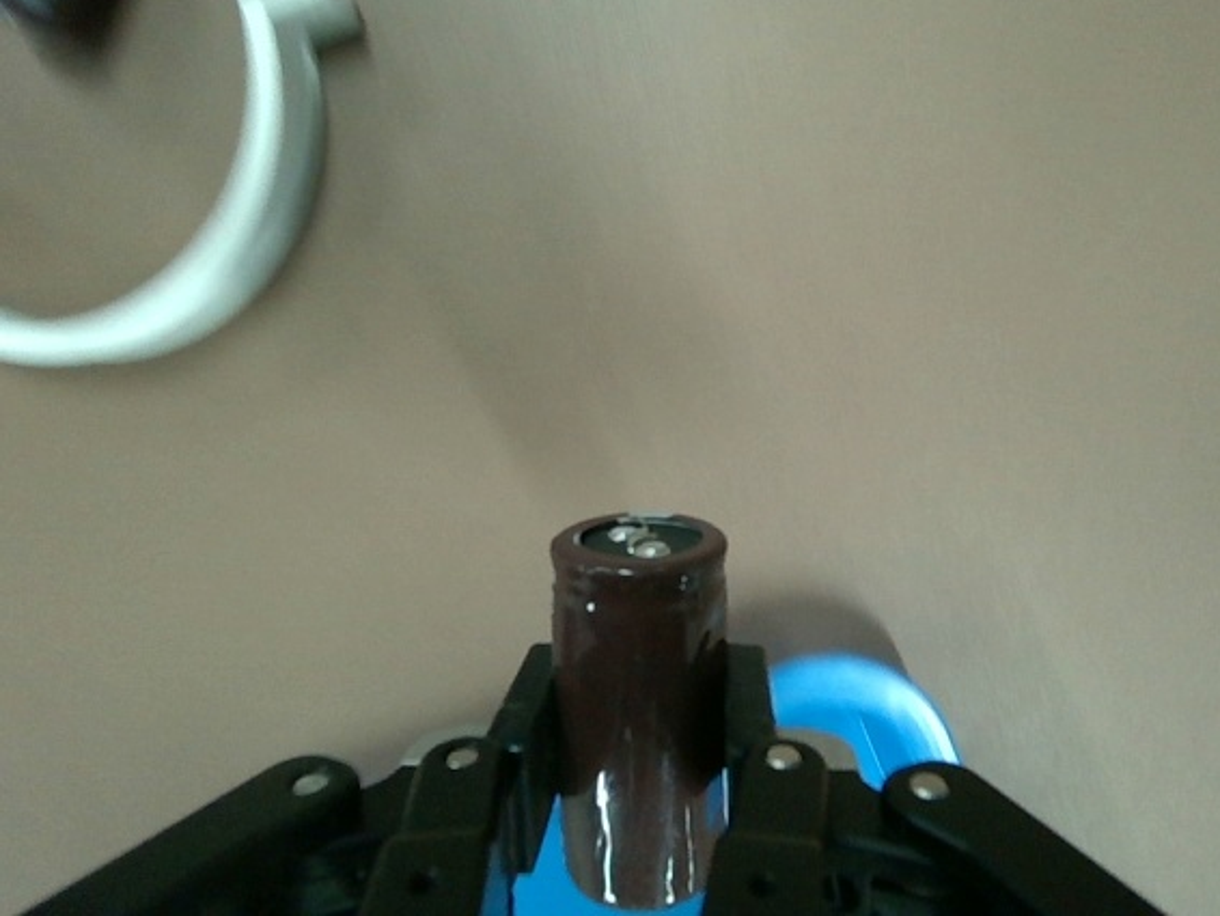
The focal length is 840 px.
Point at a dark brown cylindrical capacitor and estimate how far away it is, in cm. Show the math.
Location: (636, 636)
Edge pixels: (559, 711), (725, 711)
Size in the image = 725 − 559 = 166 px
Real size ≈ 2.8 cm
Depth = focal length × real size / size in the image = 840 × 2.8 / 166 = 14.2 cm
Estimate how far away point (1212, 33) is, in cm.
25.6
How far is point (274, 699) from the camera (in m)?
0.289
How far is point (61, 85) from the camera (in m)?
0.277
